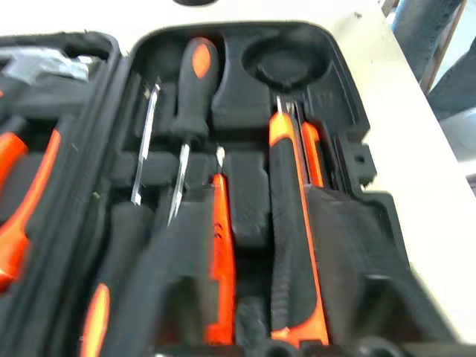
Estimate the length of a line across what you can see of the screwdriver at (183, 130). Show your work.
Real size ≈ 2.0 cm
Endpoints: (170, 128), (207, 134)
Size in pixels = sqrt((207 - 170)^2 + (134 - 128)^2) = 37 px
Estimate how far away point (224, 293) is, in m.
0.111
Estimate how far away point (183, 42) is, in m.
0.204
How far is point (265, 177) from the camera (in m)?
0.142
